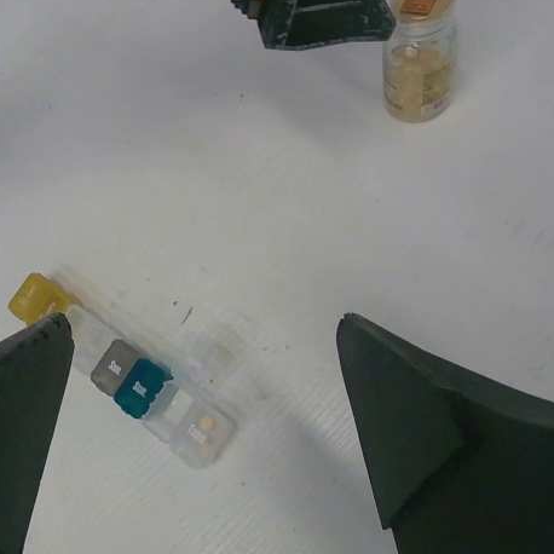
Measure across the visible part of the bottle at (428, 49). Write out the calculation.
Actual size ~ 4.7 cm
Edge pixels: (384, 49), (456, 49)
Size in the image = 456 - 384 = 72 px
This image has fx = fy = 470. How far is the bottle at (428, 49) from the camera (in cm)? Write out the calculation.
Distance from the camera = focal length * actual size / size in the image = 470 * 4.7 / 72 = 30.7 cm
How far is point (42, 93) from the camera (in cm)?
55.5
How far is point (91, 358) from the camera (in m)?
0.377
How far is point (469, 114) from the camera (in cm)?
35.7
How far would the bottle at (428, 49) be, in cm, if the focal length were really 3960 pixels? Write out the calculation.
Distance from the camera = focal length * actual size / size in the image = 3960 * 4.7 / 72 = 258.5 cm
